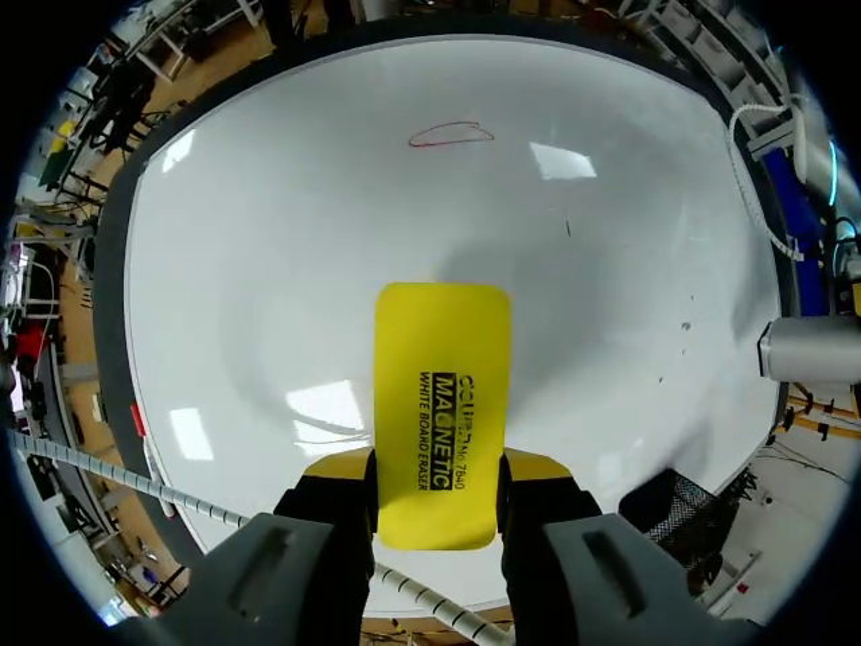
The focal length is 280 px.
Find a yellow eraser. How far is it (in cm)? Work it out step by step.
Position in the image: (444, 335)
Endpoints: (374, 416), (505, 416)
Span in the image = 505 - 374 = 131 px
Physical span: about 4.4 cm
Depth = focal length * physical span / span in the image = 280 * 4.4 / 131 = 9.4 cm
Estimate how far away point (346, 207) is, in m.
0.175
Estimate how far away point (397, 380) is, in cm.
9.1
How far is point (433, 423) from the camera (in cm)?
9.0
